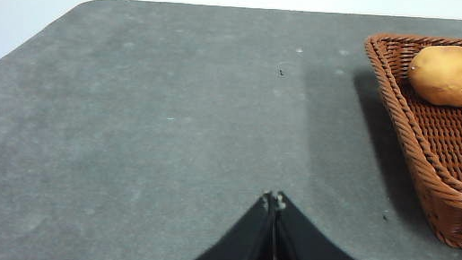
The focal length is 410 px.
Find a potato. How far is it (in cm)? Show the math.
Pixel: (453, 75)
Edge pixels: (453, 46), (453, 106)
Apparent size = 106 − 46 = 60 px
True size ≈ 6.1 cm
Distance = focal length × true size ÷ apparent size = 410 × 6.1 ÷ 60 = 41.7 cm
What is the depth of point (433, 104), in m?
0.426
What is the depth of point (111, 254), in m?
0.253
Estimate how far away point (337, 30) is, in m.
0.650
